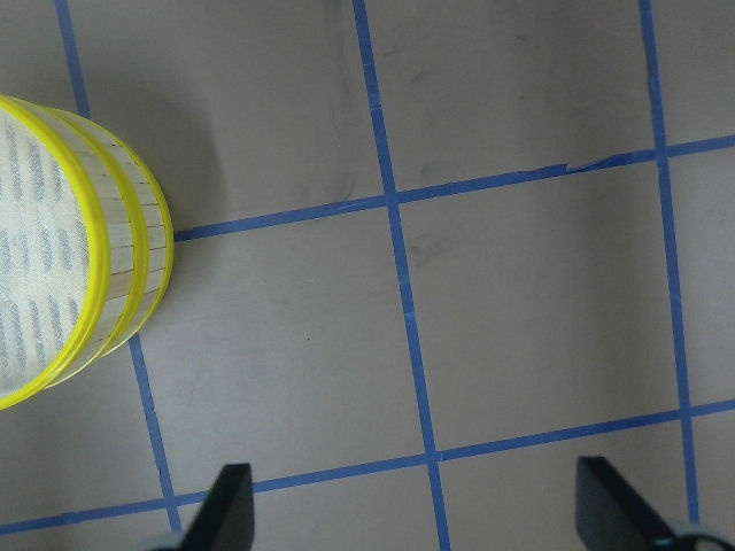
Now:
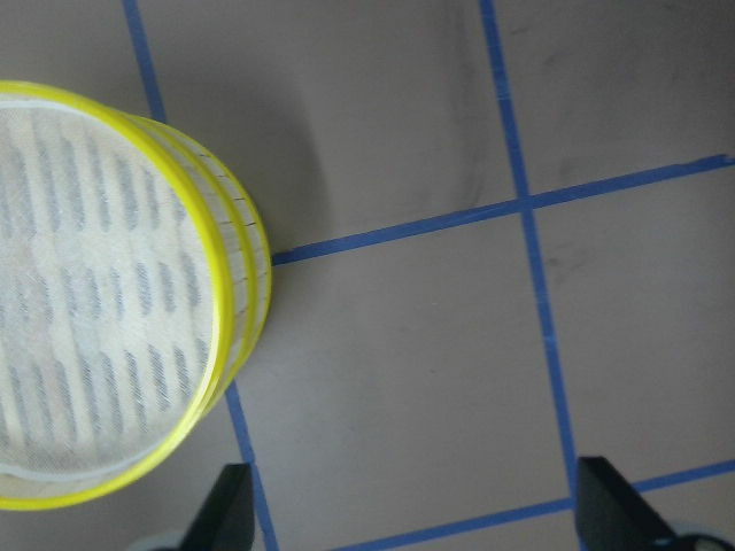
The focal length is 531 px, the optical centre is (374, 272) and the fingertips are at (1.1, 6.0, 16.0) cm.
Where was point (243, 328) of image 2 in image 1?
[127, 287]
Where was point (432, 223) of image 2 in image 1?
[312, 212]
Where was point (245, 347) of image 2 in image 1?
[133, 304]
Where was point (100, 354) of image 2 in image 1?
[9, 301]
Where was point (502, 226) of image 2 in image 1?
[371, 217]
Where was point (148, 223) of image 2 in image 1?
[52, 196]
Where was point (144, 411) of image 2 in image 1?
[42, 349]
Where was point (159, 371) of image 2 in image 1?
[56, 317]
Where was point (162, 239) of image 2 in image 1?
[62, 210]
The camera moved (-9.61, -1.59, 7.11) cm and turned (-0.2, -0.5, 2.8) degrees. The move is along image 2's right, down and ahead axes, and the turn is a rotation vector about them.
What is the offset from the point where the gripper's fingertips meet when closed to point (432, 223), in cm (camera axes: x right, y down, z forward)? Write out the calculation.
In image 1: (312, 212)
Lens distortion: small
Corrected for the turn = (312, 212) rotated by (0.2, 0.5, -2.8) degrees = (314, 213)
Disparity in x = 314 − 432 = -118 px
Pixels from centre = 314 − 374 = -60 px
Depth = (focal length × move right − pixels from centre × move ahead) ÷ disparity = (531 × (-9.61) − (-60) × 7.11) ÷ (-118) = (-5102.91 − (-426.6)) ÷ (-118) = -4676.31 ÷ (-118) = 39.6 cm
Right of the camera = (x − centre x) × depth ÷ focal length = (432 − 374) × 39.6 ÷ 531 = 4.3 cm
Down from the camera = (y − centre y) × depth ÷ focal length = (223 − 272) × 39.6 ÷ 531 = -3.7 cm
Offset = (right, down, depth) − fingertips = (4.3, -3.7, 39.6) − (1.1, 6.0, 16.0) = (3.2, -9.7, 23.6) cm
Between the fingers? no
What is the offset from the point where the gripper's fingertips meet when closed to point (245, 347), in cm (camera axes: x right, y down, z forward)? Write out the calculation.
In image 1: (133, 304)
Lens distortion: small
Corrected for the turn = (133, 304) rotated by (0.2, 0.5, -2.8) degrees = (140, 314)
Disparity in x = 140 − 245 = -105 px
Pixels from centre = 140 − 374 = -234 px
Depth = (focal length × move right − pixels from centre × move ahead) ÷ disparity = (531 × (-9.61) − (-234) × 7.11) ÷ (-105) = (-5102.91 − (-1663.74)) ÷ (-105) = -3439.17 ÷ (-105) = 32.8 cm
Right of the camera = (x − centre x) × depth ÷ focal length = (245 − 374) × 32.8 ÷ 531 = -8.0 cm
Down from the camera = (y − centre y) × depth ÷ focal length = (347 − 272) × 32.8 ÷ 531 = 4.6 cm
Offset = (right, down, depth) − fingertips = (-8.0, 4.6, 32.8) − (1.1, 6.0, 16.0) = (-9.1, -1.4, 16.8) cm
Between the fingers? no
